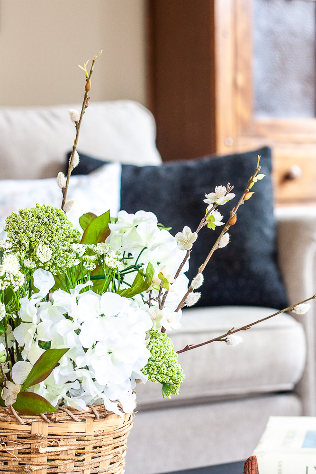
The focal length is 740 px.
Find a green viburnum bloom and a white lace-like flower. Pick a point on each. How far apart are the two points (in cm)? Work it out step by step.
Green viburnum bloom: pixel (42, 236), depth ≈ 92.6 cm
White lace-like flower: pixel (219, 196), depth ≈ 96.1 cm
Gap across the image ≈ 22.9 cm
Depth gap = 96.1 − 92.6 = 3.5 cm
Straight-line distance = √(gap across the image² + depth gap²) = √(22.9² + 3.5²) = 23.2 cm
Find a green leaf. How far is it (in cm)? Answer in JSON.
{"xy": [43, 367], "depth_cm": 91.3}
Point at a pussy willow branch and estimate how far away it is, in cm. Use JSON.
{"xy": [77, 128], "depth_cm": 98.3}
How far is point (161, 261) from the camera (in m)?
1.009
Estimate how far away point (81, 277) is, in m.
0.995
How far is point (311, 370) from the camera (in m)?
2.159
